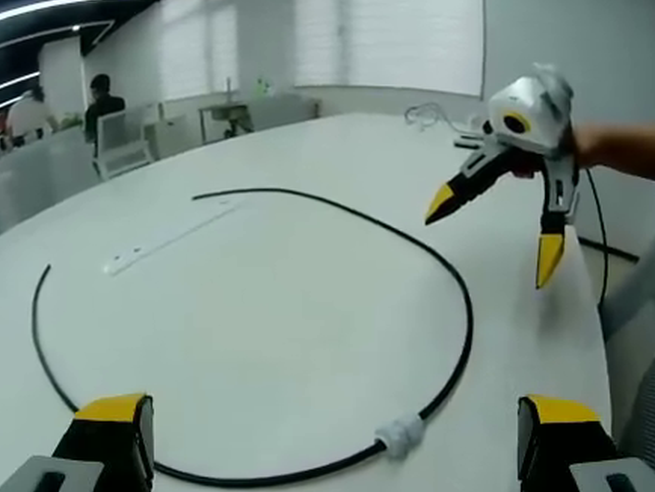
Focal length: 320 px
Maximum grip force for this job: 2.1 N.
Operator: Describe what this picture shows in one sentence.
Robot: A black cable with a pale grey fitting on it lies in a big open loop on a white table, with yellow-tipped gripper jaws at the bottom edge and another similar gripper held by a person at the right.
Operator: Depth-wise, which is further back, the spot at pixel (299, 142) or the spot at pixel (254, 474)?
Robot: The spot at pixel (299, 142).
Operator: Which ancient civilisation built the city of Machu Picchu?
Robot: The Inca built Machu Picchu.
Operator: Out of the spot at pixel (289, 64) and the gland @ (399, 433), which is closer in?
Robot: The gland @ (399, 433).
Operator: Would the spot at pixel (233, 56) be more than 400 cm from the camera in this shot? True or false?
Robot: False.
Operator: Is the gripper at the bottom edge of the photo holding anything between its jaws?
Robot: No, its jaws are wide open and it isn't gripping anything.
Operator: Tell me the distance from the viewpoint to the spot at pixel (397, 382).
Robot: 22.7 cm.
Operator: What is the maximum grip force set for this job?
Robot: The maximum grip force is 2.1 N.
